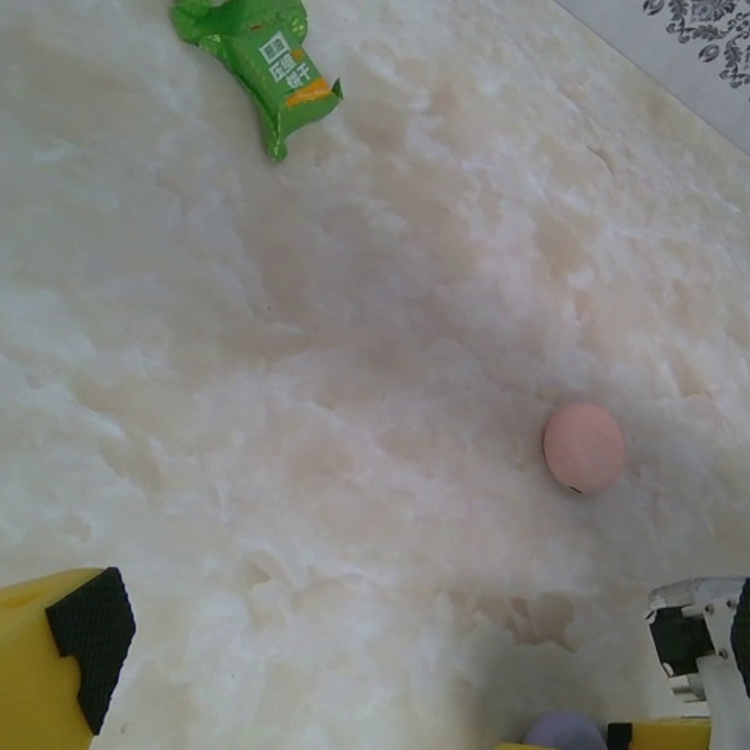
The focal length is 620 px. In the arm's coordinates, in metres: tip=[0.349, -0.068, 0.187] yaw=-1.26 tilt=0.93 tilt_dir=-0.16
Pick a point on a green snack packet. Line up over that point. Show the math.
Green snack packet: at (255, 35)
Where the gripper would land: (197, 597)
Offset right in the image: about -0.012 m (as if seen from straight overhead; perspective puts the point's pixel right of the landing spot)
Offset up in the image: about 0.255 m
Image right, in the arm's axes = (cos(yaw), sin(yaw)) = (cos(-1.26), sin(-1.26)) = (0.306, -0.952)
Image up, in the arm's axes = (-sin(yaw), cos(yaw)) = (0.952, 0.306)
Move = offset right * image right + offset up * image up = -0.012 * (0.306, -0.952) + 0.255 * (0.952, 0.306) = (0.239, 0.089) m
Target = tip + move = (0.349, -0.068) + (0.239, 0.089) = (0.588, 0.021) m
Distance to move = sqrt(0.239^2 + 0.089^2) = 0.255 m
Lined up to begin with (within 0.02 m)? 0.255 >= 0.02, so no
